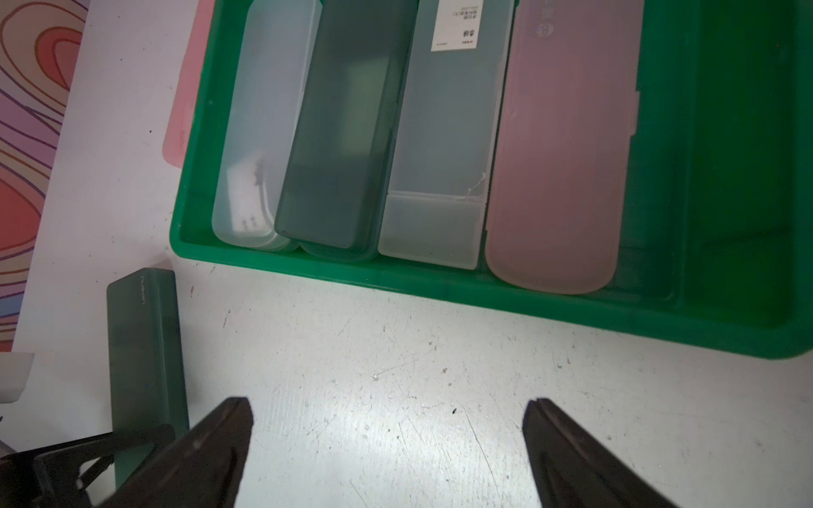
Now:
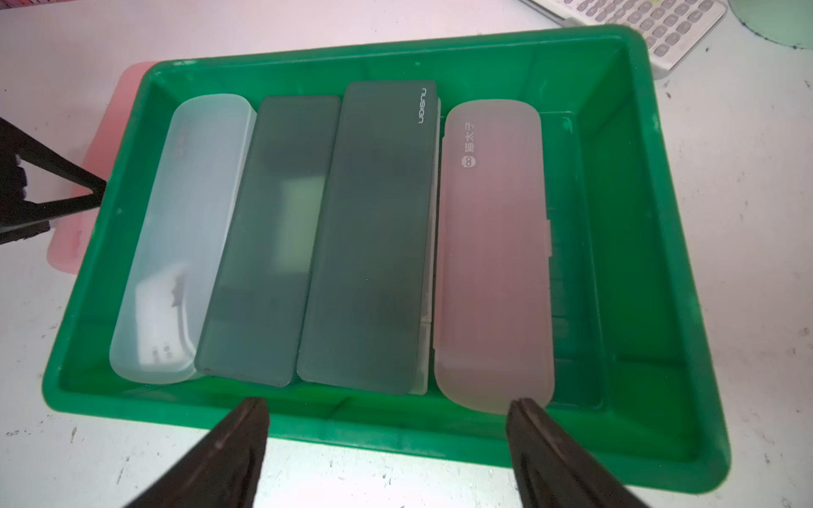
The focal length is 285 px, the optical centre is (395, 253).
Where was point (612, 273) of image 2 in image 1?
[713, 149]
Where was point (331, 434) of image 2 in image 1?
[386, 282]
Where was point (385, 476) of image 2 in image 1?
[432, 344]
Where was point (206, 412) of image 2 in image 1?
[283, 259]
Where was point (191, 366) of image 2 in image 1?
[272, 232]
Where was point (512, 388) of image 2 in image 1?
[566, 270]
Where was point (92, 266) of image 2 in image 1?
[195, 148]
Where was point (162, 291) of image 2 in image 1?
[246, 173]
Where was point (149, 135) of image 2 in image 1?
[229, 32]
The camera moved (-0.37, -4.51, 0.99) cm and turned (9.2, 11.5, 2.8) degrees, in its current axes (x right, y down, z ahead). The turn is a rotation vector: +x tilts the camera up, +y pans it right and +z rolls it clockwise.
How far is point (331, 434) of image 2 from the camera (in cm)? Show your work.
Match in image 1: (386, 282)
Lens distortion: small, but non-square pixels can throw off triangulation
Depth by eye ≈ 15.1 cm
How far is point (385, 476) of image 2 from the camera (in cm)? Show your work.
Match in image 1: (432, 344)
Lens distortion: small, but non-square pixels can throw off triangulation
Depth by eye ≈ 19.6 cm
